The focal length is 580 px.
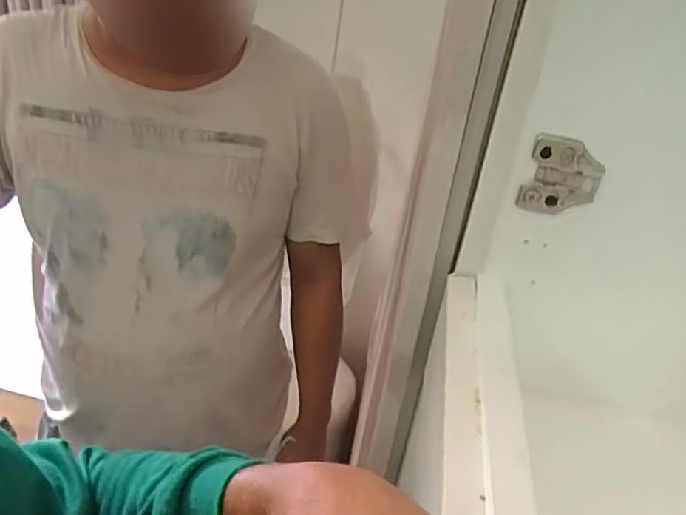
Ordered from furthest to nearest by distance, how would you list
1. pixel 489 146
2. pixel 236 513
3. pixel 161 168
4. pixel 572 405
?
pixel 161 168 → pixel 572 405 → pixel 489 146 → pixel 236 513

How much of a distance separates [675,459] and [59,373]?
26.89 inches

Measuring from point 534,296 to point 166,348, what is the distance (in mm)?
442

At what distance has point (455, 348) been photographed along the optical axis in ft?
1.259

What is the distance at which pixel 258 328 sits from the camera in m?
0.790

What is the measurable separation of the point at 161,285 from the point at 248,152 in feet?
0.625

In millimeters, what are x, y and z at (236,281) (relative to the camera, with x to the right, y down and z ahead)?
(-136, 31, 738)

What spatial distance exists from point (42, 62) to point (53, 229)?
0.701 ft

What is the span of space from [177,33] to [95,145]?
0.641ft

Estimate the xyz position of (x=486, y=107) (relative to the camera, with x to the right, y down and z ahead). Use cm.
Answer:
(10.5, -11.0, 43.1)

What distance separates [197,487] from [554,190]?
0.299 meters

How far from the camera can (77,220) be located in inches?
26.88

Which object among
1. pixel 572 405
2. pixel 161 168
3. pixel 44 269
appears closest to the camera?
pixel 572 405

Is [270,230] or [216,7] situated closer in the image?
[216,7]

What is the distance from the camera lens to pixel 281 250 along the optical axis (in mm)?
790

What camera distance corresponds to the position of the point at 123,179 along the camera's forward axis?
0.669 metres

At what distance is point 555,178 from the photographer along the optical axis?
40.5cm

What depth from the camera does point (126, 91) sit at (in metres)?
0.679

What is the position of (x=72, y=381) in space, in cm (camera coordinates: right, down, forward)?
(-33.7, 15.4, 71.6)

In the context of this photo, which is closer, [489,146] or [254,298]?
[489,146]

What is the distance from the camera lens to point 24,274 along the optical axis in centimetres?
191.8

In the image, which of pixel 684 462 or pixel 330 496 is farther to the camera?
pixel 684 462

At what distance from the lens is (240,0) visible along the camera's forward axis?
45.0 cm
